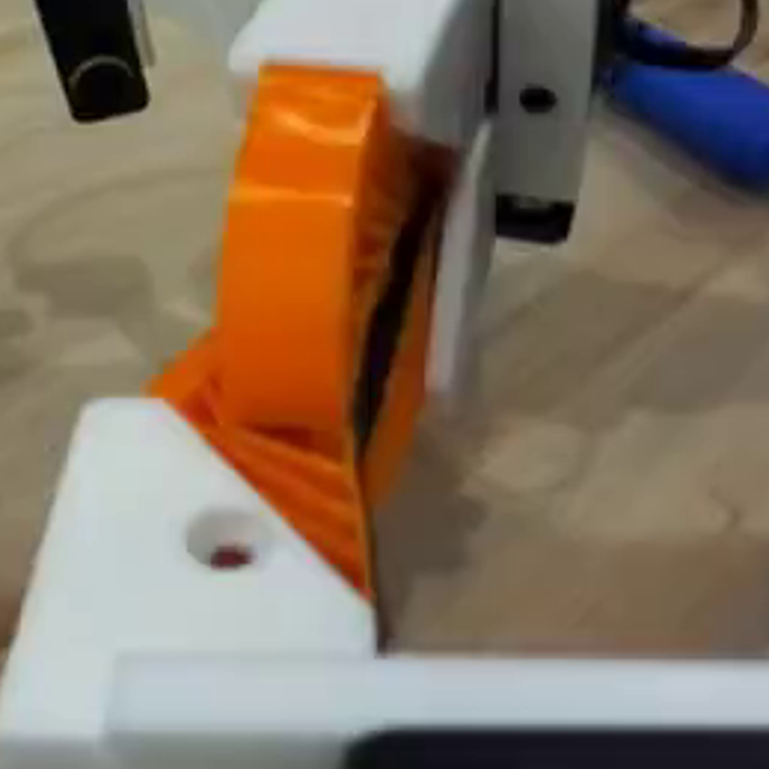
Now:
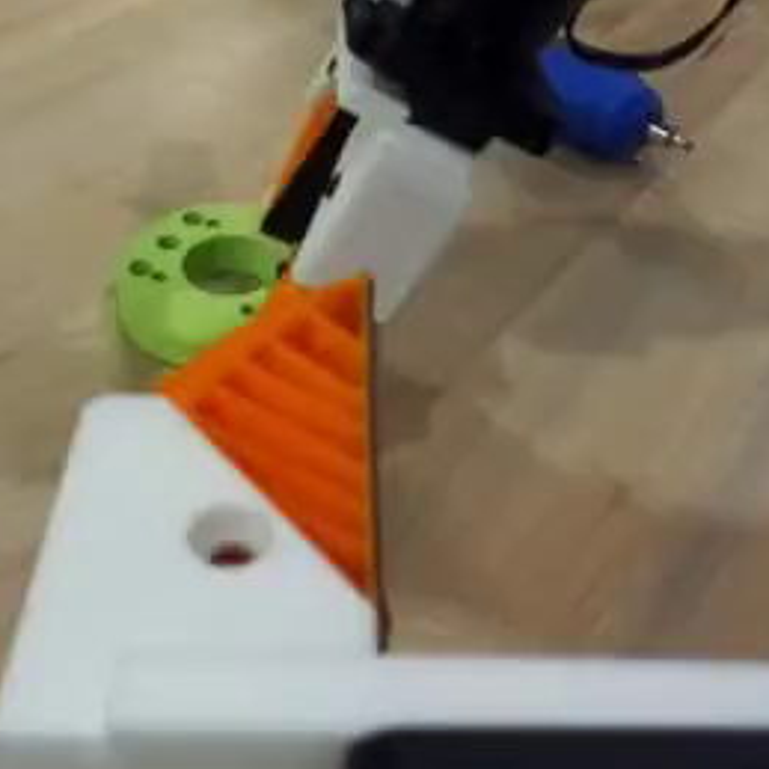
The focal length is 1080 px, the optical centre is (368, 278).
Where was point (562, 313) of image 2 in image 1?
[693, 334]
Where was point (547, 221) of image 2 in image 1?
[686, 242]
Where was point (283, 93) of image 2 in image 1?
hidden
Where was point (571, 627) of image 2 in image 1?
[675, 642]
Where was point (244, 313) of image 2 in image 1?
hidden
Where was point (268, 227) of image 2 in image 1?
hidden
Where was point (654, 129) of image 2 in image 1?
out of view
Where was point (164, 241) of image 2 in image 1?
hidden
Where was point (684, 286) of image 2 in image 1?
out of view
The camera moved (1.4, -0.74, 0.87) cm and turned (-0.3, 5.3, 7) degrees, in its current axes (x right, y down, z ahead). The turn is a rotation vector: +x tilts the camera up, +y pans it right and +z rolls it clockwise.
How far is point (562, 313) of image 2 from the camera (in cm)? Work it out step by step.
Match in image 1: (693, 334)
Lens distortion: small
Corrected for the turn = (693, 334) rotated by (0.3, -5.3, -7) degrees = (591, 294)
Parallax in x = 591 − 562 = 29 px
Pixels from centre = 591 − 368 = 223 px
Depth = (focal length × move right − pixels from centre × move ahead) ÷ parallax = (1080 × 1.4 − 223 × 0.87) ÷ 29 = (1512 − 194.01) ÷ 29 = 1317.99 ÷ 29 = 45.4 cm
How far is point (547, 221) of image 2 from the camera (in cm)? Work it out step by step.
Match in image 1: (686, 242)
Lens distortion: small
Corrected for the turn = (686, 242) rotated by (0.3, -5.3, -7) degrees = (573, 206)
Parallax in x = 573 − 547 = 26 px
Pixels from centre = 573 − 368 = 205 px
Depth = (focal length × move right − pixels from centre × move ahead) ÷ parallax = (1080 × 1.4 − 205 × 0.87) ÷ 26 = (1512 − 178.35) ÷ 26 = 1333.65 ÷ 26 = 51.3 cm
